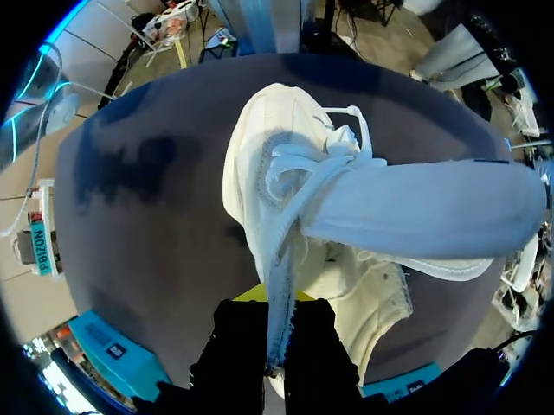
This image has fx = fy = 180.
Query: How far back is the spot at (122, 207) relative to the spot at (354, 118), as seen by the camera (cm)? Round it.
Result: 5
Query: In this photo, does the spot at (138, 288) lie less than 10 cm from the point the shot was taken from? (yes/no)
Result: no
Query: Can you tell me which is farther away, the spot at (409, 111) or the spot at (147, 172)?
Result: spot at (147, 172)
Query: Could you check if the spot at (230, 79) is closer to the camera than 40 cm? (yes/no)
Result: yes
